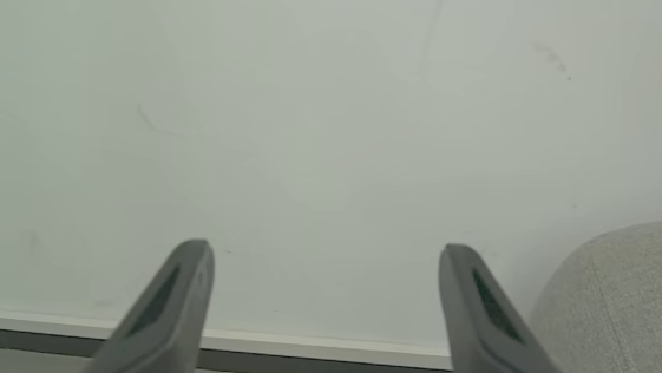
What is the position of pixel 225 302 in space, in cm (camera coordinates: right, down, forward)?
(-14.2, 15.5, 75.6)

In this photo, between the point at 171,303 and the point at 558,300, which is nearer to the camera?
the point at 171,303

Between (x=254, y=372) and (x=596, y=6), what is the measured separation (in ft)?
2.006

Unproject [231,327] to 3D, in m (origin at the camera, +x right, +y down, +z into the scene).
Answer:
(-0.138, 0.193, 0.775)

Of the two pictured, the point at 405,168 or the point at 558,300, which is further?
the point at 405,168

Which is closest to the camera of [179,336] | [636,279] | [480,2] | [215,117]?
[179,336]

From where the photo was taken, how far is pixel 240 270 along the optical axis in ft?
2.388

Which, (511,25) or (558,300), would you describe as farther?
(511,25)

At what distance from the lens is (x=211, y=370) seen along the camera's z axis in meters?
0.807

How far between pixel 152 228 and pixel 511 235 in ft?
1.426

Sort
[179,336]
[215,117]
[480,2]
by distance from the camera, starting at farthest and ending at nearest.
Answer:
[215,117], [480,2], [179,336]

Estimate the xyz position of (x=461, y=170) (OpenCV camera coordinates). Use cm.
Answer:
(13.7, -1.7, 61.0)

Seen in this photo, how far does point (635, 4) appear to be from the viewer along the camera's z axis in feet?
1.674

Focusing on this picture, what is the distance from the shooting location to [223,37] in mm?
598

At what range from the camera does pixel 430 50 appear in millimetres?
563

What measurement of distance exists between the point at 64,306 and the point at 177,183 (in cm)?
29.7

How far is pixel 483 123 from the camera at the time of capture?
1.914 feet

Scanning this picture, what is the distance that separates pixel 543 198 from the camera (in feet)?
1.988

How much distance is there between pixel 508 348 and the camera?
83 mm

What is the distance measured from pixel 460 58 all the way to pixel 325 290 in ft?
1.074

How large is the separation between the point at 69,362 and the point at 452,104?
0.670 meters

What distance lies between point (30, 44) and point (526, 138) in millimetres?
545

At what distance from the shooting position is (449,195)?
24.64 inches
